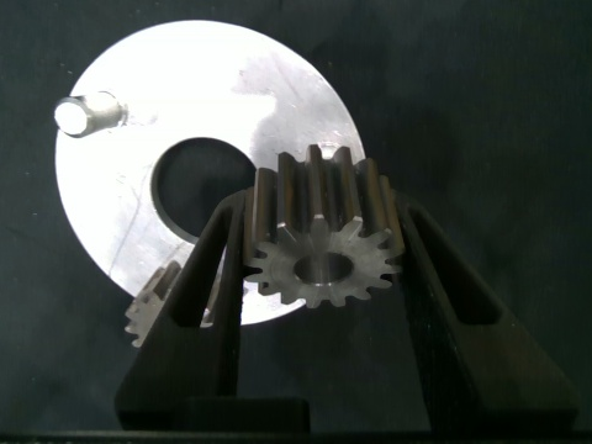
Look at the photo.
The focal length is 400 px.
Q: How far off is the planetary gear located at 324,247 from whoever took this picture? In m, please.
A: 0.097 metres.
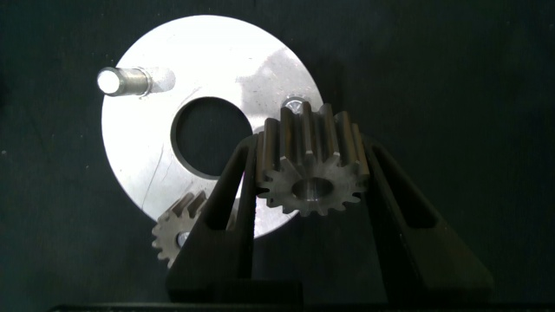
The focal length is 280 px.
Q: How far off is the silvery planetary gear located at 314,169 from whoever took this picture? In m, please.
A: 0.094 metres.
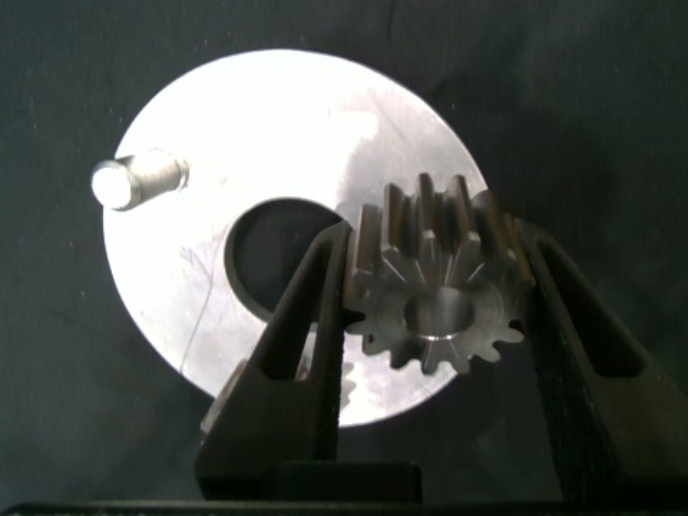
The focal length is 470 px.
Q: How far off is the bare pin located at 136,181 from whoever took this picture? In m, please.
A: 0.132 metres.
